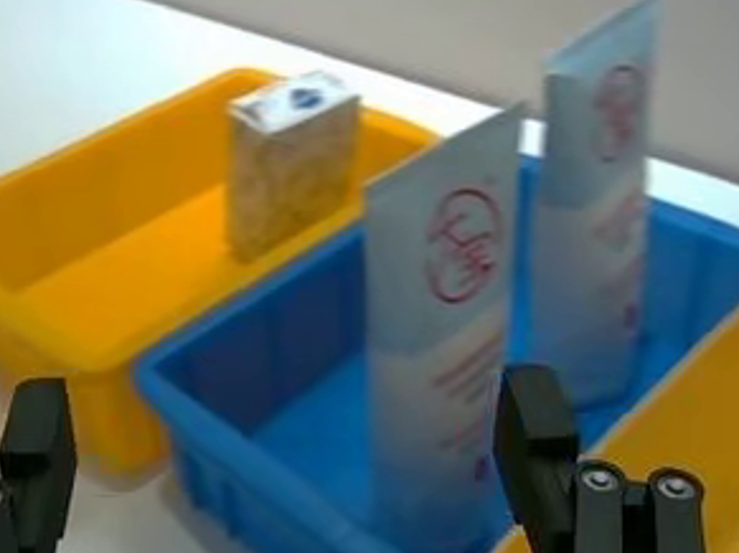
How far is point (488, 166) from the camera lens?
31.5 centimetres

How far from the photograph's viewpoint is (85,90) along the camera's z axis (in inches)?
30.17

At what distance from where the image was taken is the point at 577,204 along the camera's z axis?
1.265ft

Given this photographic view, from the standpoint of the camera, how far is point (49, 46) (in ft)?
2.739

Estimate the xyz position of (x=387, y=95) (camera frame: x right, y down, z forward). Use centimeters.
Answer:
(1.1, -13.5, 74.9)

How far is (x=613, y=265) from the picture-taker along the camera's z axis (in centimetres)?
40.9

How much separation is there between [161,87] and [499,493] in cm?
48.6

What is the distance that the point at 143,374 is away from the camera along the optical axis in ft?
1.272

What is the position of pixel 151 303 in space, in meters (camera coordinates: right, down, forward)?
(-0.120, 0.015, 0.537)

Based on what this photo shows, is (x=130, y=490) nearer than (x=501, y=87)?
Yes

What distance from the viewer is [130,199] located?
0.568m

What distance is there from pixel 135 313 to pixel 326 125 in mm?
145

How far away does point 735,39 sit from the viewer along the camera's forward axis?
0.582 metres

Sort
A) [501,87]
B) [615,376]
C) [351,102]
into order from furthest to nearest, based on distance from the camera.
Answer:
1. [501,87]
2. [351,102]
3. [615,376]

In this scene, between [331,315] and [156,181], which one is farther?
[156,181]

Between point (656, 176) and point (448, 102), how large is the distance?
6.56 inches

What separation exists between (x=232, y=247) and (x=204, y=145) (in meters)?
0.077

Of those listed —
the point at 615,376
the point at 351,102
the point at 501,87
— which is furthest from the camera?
the point at 501,87

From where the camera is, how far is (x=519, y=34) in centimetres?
67.1

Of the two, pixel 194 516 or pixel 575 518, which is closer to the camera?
pixel 575 518

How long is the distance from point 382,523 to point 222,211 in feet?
0.890

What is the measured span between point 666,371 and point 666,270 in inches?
1.85

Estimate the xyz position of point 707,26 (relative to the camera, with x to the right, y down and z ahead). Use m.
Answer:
(0.188, -0.141, 0.588)
